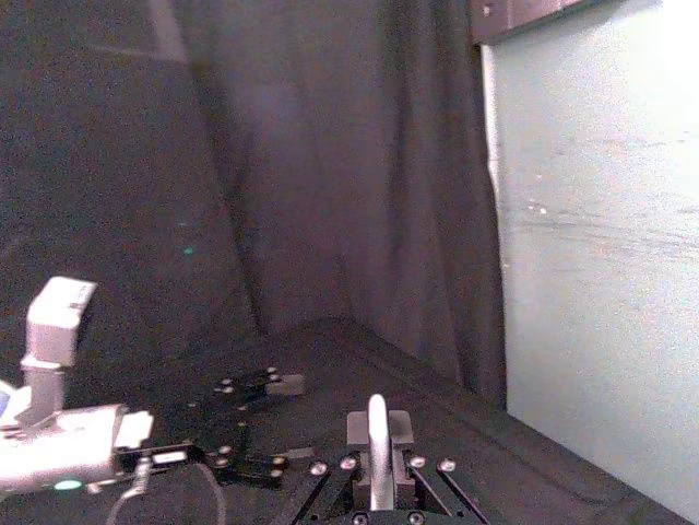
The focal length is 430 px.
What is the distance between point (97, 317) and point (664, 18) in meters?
0.899

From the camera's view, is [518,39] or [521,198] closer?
[518,39]

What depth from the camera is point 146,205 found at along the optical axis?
685 millimetres

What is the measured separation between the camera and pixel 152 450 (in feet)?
1.083

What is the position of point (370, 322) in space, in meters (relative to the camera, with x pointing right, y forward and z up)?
(0.042, 0.838, -0.115)

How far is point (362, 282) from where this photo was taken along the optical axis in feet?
2.692

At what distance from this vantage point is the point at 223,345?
0.784 meters

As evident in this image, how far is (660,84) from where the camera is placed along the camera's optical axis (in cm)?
53.2

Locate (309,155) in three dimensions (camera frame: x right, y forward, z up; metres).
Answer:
(-0.068, 0.746, 0.186)

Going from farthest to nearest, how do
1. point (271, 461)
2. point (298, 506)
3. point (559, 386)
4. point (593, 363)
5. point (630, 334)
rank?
point (559, 386) > point (593, 363) > point (630, 334) > point (271, 461) > point (298, 506)

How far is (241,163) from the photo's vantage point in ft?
2.365

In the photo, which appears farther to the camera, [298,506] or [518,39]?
[518,39]

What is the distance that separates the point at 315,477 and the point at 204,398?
0.295 m

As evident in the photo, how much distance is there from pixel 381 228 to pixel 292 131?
229 mm

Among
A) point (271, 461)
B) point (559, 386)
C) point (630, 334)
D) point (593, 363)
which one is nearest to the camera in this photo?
point (271, 461)

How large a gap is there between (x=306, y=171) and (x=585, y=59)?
0.454m

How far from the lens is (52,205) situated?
2.106 ft

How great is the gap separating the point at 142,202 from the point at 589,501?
0.697 m

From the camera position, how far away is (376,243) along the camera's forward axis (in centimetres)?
79.1

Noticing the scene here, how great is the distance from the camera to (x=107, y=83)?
630 millimetres

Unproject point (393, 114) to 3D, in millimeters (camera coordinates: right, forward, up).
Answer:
(77, 739, 256)

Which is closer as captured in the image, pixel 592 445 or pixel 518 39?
pixel 518 39

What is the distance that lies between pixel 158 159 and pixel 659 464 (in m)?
0.921
